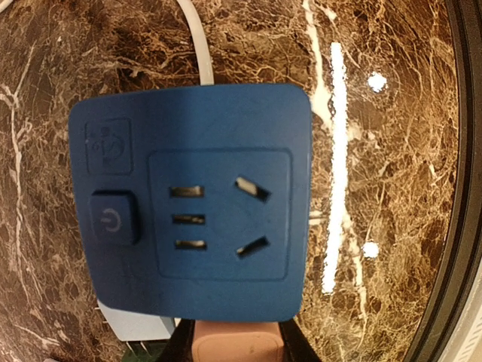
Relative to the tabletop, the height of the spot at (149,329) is 2.6 centimetres.
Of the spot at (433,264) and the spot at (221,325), the spot at (221,325) is higher.
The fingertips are 6.4 centimetres off the tabletop.
